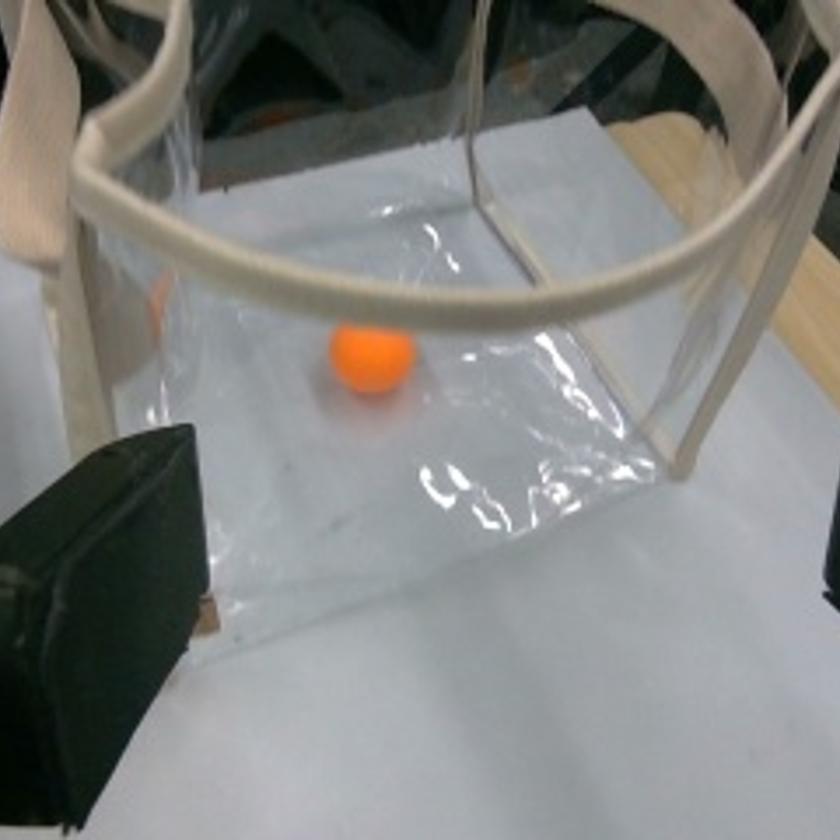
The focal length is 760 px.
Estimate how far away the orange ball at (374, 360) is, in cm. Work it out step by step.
Actual size: about 4.1 cm
Opposite edges: (330, 360), (414, 360)
Size in the image = 414 - 330 = 84 px
Distance from the camera = focal length * actual size / size in the image = 760 * 4.1 / 84 = 37.1 cm
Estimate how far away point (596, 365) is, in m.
0.40
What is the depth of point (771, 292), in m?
0.26
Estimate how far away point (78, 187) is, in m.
0.13
